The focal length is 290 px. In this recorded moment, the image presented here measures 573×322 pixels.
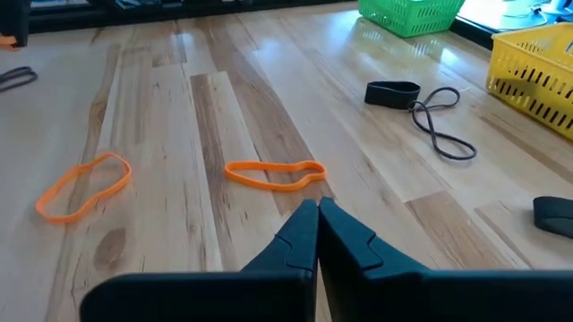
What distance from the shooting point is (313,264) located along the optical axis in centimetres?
6.1

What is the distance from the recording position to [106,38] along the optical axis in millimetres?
439

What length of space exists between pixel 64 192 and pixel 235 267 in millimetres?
148

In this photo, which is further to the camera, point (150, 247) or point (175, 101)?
point (175, 101)

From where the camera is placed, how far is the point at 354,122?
28.3cm

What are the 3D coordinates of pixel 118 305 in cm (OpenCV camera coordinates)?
(-2.1, 1.7, 3.5)

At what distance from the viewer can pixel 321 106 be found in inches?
11.91

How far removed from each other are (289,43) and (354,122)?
205 mm

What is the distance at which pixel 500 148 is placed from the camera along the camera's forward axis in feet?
0.836

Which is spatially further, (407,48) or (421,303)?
(407,48)

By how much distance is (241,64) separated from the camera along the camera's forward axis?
1.219 feet

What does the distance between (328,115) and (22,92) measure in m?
0.339

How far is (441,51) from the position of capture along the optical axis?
40.4 cm

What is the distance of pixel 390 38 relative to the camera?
1.441ft

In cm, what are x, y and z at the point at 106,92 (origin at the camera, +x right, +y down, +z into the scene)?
(-20.6, -7.6, 32.2)

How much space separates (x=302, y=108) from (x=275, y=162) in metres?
0.084

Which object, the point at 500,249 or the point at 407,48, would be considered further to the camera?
the point at 407,48
